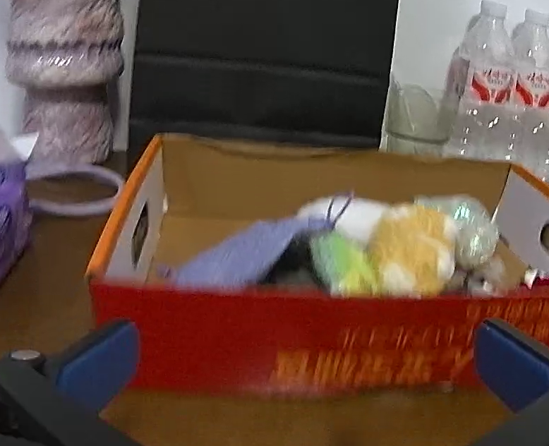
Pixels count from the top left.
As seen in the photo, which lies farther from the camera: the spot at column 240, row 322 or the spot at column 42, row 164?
That's the spot at column 42, row 164.

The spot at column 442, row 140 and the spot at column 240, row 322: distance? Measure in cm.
They're about 41.9 centimetres apart.

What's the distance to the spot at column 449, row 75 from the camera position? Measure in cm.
It's roughly 60.6 centimetres from the lens.

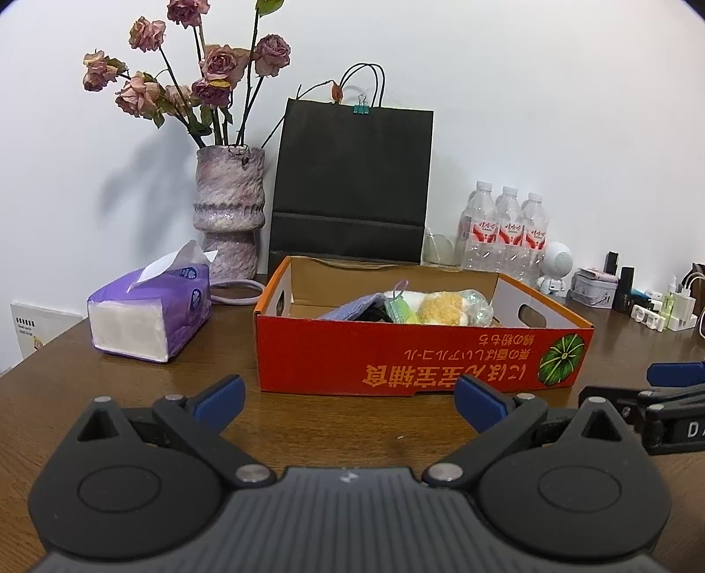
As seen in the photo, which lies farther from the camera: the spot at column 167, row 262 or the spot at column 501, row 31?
That's the spot at column 501, row 31.

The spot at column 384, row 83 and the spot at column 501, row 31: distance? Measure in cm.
They're about 33.3 centimetres apart.

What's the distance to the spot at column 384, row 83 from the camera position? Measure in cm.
It's roughly 55.7 centimetres from the lens.

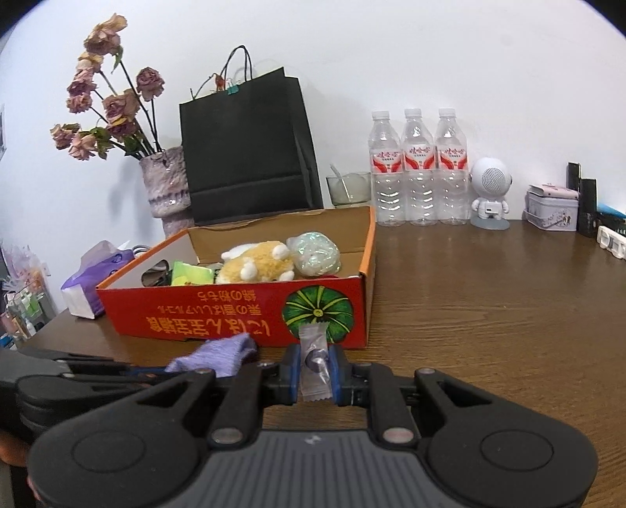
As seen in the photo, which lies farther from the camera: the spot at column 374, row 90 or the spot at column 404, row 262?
That's the spot at column 374, row 90.

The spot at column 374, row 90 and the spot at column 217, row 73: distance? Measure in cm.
They're about 36.0 centimetres apart.

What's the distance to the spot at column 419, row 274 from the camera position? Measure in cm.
It's roughly 34.9 centimetres from the lens.

